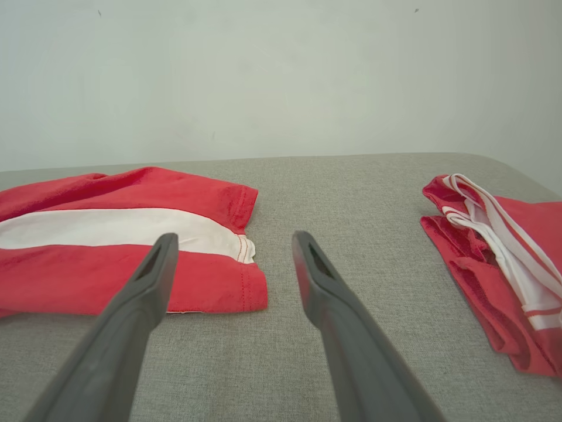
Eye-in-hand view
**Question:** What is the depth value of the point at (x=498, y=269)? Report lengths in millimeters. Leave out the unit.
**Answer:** 229

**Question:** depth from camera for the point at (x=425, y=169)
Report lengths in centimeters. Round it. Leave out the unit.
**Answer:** 42

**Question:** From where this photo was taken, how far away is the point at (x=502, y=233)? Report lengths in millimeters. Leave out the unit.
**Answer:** 239

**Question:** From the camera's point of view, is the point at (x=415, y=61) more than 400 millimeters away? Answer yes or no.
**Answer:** Yes.

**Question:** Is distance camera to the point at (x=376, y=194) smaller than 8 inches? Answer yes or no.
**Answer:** No.

